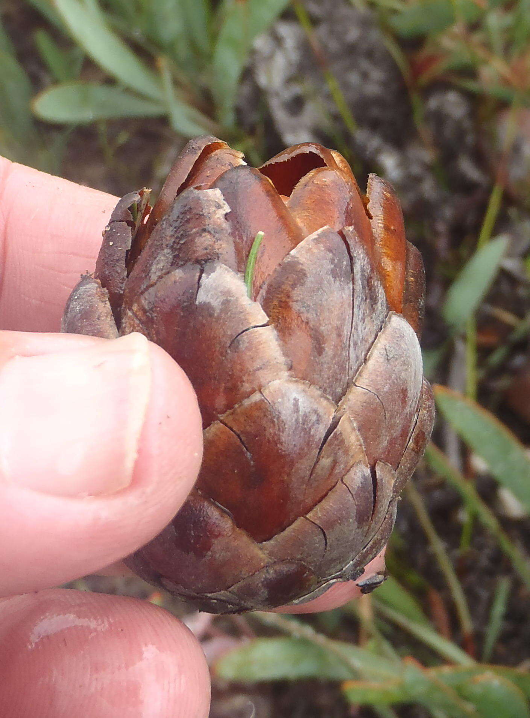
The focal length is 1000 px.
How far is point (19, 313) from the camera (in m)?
0.150
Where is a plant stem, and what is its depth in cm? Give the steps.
Location: (444, 565)
Opposite edges: (411, 483), (471, 654)
Apparent span = sqrt((471 - 411)^2 + (654 - 483)^2) = 181 px
Physical span ≈ 2.8 cm
Distance = focal length * physical span / apparent span = 1000 * 2.8 / 181 = 15.5 cm
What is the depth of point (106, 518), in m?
0.098
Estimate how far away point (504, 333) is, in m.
0.175
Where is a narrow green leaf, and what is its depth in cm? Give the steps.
Location: (92, 103)
Opposite edges: (33, 102), (165, 109)
Apparent span = sqrt((165 - 33)^2 + (109 - 102)^2) = 132 px
Physical span ≈ 2.2 cm
Distance = focal length * physical span / apparent span = 1000 * 2.2 / 132 = 16.7 cm
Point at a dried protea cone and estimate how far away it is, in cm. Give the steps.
Location: (275, 363)
Opposite edges: (236, 151), (300, 600)
Apparent span = sqrt((300 - 236)^2 + (600 - 151)^2) = 454 px
Physical span ≈ 4.4 cm
Distance = focal length * physical span / apparent span = 1000 * 4.4 / 454 = 9.7 cm
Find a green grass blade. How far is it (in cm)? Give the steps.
Location: (428, 637)
Opposite edges: (378, 605), (473, 664)
Apparent span = sqrt((473 - 378)^2 + (664 - 605)^2) = 112 px
Physical span ≈ 1.6 cm
Distance = focal length * physical span / apparent span = 1000 * 1.6 / 112 = 14.3 cm
